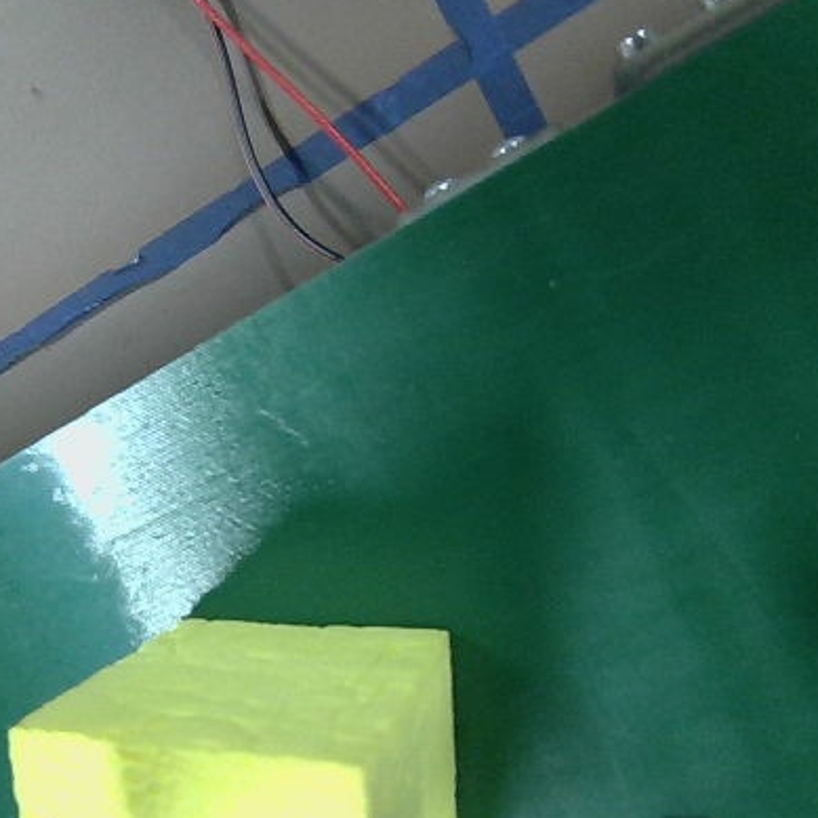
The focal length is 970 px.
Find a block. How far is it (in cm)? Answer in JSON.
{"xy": [259, 812], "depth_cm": 14.4}
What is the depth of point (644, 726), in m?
0.178
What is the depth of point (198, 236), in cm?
26.7
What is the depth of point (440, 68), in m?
0.239
